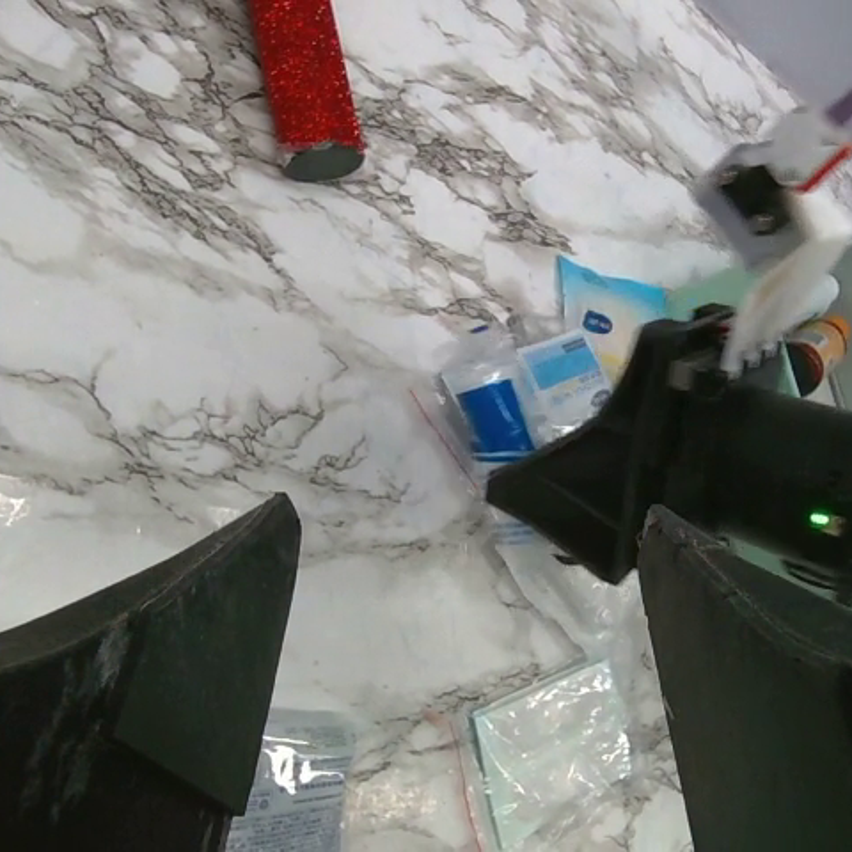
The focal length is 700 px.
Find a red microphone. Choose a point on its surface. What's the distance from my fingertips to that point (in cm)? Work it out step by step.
Where the fingertips would meet: at (463, 522), depth ~ 14.9 cm
Red microphone: at (297, 31), depth ~ 32.4 cm
Ahead = object depth - fingertip depth = 32.4 - 14.9 = 17.5 cm
Right of the fingertips ~ -8.6 cm
Down from the fingertips ~ -20.8 cm
Straight-line distance = sqrt(ahead**2 + right**2 + down**2) = sqrt(17.5**2 + (-8.6)**2 + (-20.8)**2) = 28.5 cm
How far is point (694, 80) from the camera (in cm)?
60.2
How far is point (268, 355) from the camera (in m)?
0.314
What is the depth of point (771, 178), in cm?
21.1
